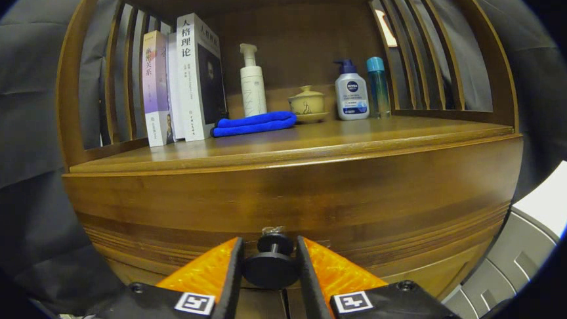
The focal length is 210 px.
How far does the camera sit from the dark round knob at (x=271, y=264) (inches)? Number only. 4.6
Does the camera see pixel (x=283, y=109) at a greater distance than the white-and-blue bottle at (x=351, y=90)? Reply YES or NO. YES.
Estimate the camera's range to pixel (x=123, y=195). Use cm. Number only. 14.9
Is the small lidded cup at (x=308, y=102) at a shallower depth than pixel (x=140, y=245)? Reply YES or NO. NO.
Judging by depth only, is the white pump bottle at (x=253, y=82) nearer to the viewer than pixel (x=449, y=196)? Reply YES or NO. NO.
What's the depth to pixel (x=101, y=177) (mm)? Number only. 147
